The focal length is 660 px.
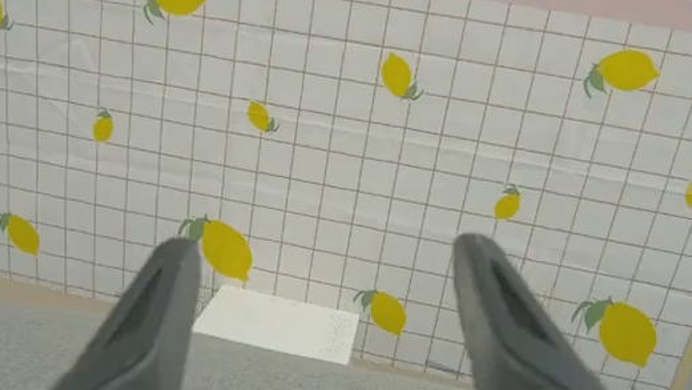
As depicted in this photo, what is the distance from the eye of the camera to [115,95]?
93.5cm

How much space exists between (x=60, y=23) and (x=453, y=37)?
554 millimetres

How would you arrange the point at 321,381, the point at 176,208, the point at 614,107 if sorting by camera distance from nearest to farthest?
the point at 321,381 < the point at 614,107 < the point at 176,208

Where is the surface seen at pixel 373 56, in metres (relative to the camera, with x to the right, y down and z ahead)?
(0.035, -0.186, 0.878)

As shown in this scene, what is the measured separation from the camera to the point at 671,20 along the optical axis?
2.717ft

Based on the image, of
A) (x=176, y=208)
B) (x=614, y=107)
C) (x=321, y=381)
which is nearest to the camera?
(x=321, y=381)

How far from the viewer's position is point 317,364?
0.467m

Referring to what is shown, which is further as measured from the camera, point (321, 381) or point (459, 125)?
point (459, 125)

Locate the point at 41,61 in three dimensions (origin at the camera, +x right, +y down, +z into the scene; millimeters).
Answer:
(-451, -199, 933)

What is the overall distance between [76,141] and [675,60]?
0.836 m

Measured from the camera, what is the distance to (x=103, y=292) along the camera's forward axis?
1.042 meters

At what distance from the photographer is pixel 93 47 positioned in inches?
36.10

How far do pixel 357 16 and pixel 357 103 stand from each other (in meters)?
0.114

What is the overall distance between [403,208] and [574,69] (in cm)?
28.7

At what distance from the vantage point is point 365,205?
0.942m

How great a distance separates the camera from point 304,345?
88.3cm

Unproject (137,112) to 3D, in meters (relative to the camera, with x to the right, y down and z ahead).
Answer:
(-0.308, -0.123, 0.940)

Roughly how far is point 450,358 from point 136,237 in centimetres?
52.2

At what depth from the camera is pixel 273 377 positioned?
1.420 ft

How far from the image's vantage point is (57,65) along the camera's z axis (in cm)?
93.3

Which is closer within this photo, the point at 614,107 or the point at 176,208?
the point at 614,107

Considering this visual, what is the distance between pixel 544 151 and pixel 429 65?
7.60 inches
